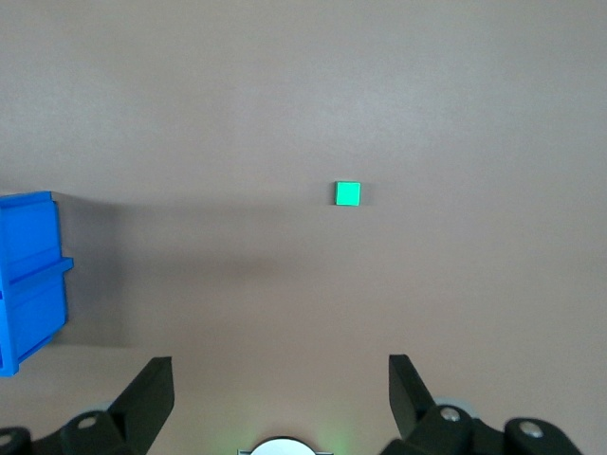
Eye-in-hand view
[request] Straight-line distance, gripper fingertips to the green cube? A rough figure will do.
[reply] 17 inches
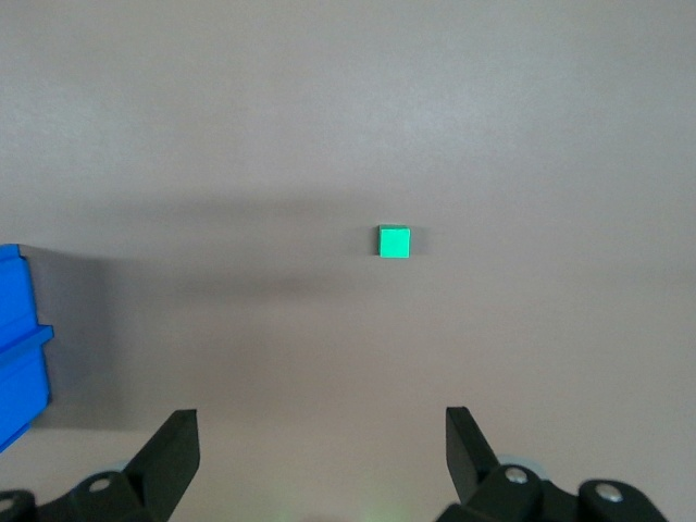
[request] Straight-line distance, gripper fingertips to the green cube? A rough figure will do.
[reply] 14 inches
